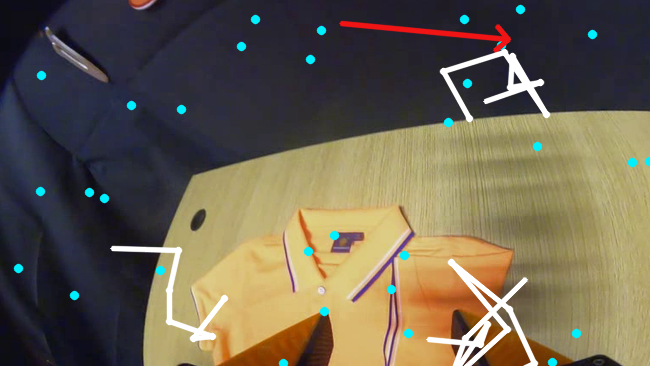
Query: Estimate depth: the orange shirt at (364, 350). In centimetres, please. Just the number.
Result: 21.9
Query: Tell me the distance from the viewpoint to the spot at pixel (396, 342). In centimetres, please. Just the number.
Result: 20.6
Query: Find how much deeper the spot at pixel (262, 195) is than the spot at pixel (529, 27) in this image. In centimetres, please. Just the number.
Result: 28.0
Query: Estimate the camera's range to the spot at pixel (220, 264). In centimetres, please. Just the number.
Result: 39.4
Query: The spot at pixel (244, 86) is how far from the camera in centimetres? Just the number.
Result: 33.0
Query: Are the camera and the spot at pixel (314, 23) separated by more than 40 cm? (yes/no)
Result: No
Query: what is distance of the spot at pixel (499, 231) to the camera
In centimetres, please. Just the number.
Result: 22.2
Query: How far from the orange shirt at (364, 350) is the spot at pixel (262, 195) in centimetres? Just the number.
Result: 30.2
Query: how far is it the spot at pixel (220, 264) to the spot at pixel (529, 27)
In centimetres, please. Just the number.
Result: 51.3
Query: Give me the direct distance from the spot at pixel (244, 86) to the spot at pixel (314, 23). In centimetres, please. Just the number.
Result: 14.2
